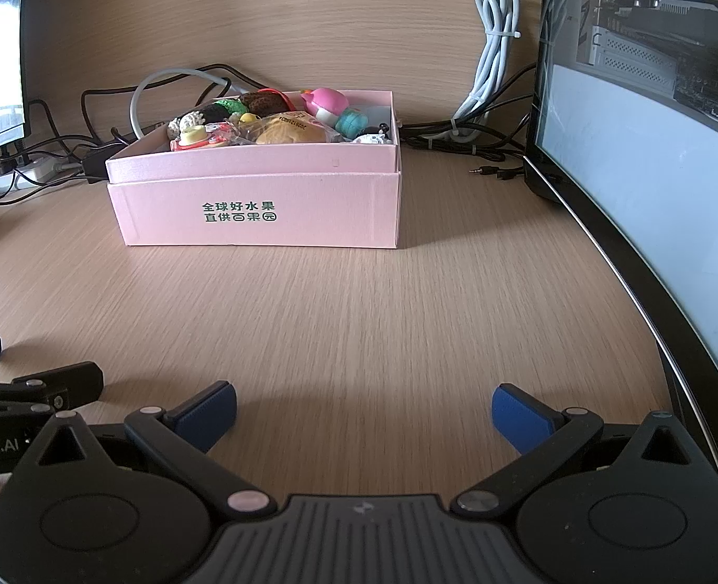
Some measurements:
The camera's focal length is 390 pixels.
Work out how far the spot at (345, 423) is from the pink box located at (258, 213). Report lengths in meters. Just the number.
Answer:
0.144
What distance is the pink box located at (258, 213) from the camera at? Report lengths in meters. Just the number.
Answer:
0.236
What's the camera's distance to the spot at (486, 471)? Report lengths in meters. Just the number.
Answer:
0.130
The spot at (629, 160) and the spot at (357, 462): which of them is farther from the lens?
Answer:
spot at (629, 160)
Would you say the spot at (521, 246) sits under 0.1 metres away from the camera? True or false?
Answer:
false
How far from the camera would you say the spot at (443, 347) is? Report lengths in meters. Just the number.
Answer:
0.182
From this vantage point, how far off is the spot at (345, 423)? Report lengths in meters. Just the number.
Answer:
0.150
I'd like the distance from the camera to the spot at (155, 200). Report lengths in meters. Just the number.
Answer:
0.232
